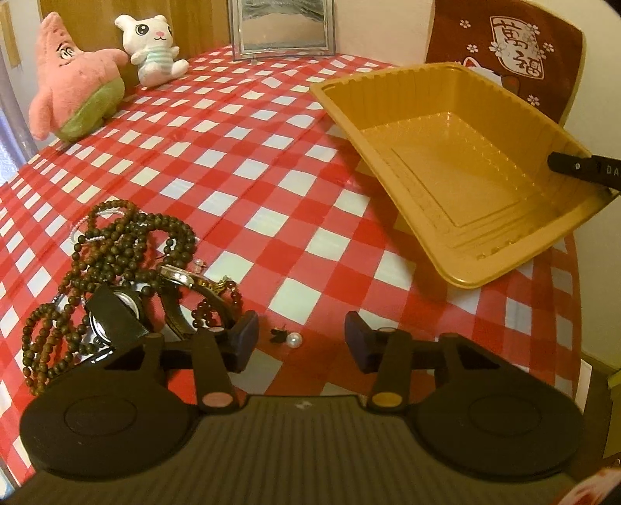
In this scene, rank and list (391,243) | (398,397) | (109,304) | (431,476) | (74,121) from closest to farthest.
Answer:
(431,476) → (398,397) → (109,304) → (391,243) → (74,121)

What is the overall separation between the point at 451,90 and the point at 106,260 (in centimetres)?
42.2

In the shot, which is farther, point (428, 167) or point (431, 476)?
point (428, 167)

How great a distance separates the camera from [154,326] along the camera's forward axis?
174 mm

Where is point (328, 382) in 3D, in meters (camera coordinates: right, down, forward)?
(0.015, 0.079, 0.154)

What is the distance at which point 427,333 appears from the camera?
0.565ft

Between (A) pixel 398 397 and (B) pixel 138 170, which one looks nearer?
(A) pixel 398 397

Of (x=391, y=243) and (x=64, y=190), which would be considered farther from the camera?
(x=64, y=190)

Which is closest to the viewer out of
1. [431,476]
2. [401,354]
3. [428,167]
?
[431,476]

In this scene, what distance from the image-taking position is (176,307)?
0.18 m

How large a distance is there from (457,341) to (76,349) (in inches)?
8.90

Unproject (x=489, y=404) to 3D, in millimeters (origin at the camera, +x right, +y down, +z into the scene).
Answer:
(44, 37, 50)

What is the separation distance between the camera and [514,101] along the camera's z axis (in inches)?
8.43

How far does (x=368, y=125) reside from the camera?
316mm

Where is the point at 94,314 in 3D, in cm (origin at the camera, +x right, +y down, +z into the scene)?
(-13.2, 4.3, 14.5)

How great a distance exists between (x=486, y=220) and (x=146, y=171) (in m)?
0.35

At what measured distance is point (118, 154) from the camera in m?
0.32

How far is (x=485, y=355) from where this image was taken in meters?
0.07

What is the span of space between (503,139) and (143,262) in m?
0.38

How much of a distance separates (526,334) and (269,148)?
30.6cm

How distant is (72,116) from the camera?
31.0 centimetres

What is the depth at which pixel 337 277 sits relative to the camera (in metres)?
0.20

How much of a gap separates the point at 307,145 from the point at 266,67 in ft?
1.07
